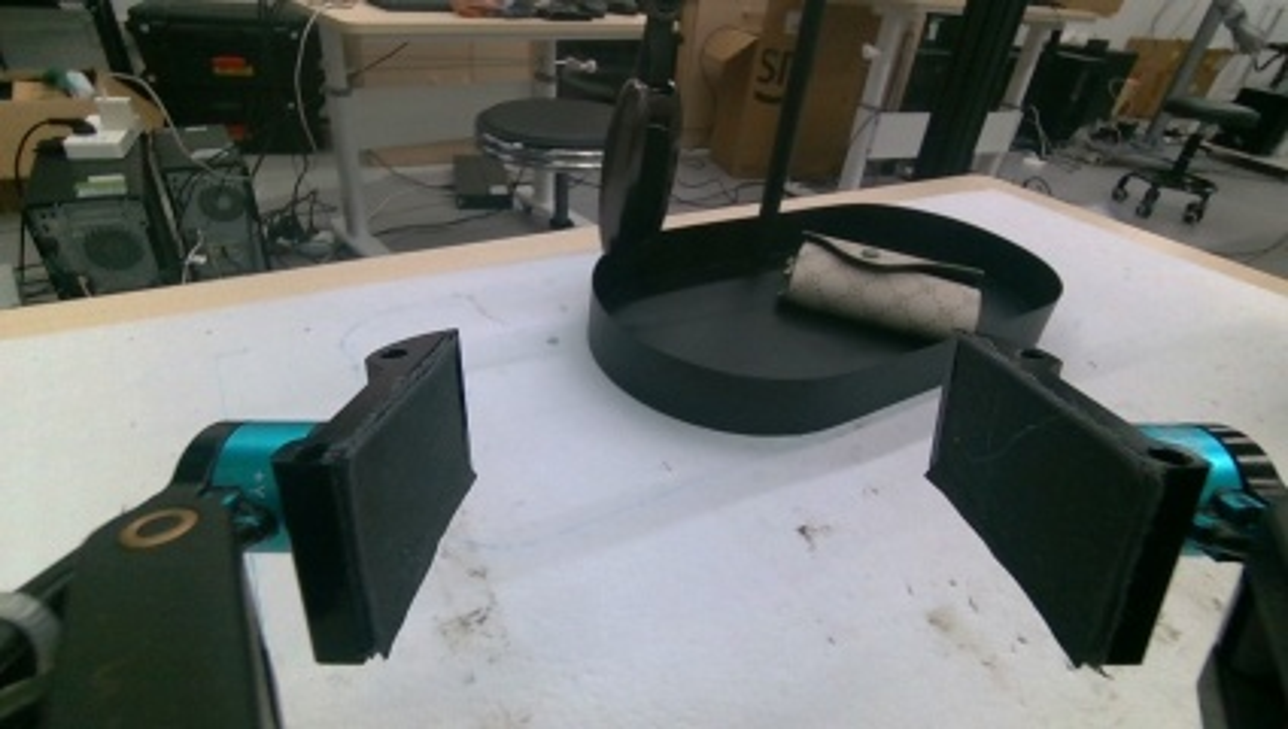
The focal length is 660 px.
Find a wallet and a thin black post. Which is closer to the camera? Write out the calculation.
Wallet: at (909, 296), depth ~ 35.8 cm
Thin black post: at (958, 132), depth ~ 138.3 cm
Compare the depths: 35.8 < 138.3
Answer: wallet
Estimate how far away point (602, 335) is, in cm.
30.3
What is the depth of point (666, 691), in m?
0.18
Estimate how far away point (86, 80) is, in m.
1.80
